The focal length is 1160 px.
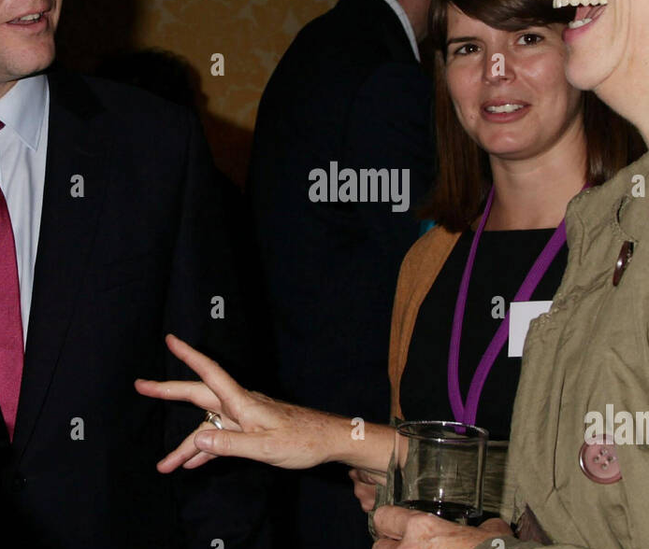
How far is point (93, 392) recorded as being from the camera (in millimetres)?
2002

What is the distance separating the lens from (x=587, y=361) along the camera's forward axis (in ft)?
3.93

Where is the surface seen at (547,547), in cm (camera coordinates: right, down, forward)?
(22, 27, 116)

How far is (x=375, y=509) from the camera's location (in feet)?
5.17

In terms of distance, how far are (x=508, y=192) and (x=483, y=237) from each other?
112 millimetres

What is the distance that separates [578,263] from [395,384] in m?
1.00

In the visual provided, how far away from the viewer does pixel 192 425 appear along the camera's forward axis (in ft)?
6.84

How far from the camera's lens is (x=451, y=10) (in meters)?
2.46

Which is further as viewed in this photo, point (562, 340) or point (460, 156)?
point (460, 156)

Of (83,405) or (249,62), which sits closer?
(83,405)

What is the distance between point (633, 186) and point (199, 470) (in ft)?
3.69

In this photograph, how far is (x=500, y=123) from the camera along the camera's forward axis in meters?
2.32

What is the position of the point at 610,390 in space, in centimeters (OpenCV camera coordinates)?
(28, 11, 114)

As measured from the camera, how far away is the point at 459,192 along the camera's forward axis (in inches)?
98.7

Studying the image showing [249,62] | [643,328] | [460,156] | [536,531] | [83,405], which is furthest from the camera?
[249,62]

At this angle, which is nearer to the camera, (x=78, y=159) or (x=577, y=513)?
(x=577, y=513)

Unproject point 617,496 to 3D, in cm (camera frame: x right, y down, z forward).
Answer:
(29, 22, 117)

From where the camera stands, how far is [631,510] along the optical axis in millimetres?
1134

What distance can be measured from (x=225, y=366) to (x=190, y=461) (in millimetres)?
334

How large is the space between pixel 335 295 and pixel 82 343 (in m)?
1.19

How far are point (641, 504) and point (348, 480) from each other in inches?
77.7

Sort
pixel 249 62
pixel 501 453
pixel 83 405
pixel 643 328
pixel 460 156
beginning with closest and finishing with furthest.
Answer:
pixel 643 328 → pixel 501 453 → pixel 83 405 → pixel 460 156 → pixel 249 62

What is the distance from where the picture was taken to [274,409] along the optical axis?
179 cm
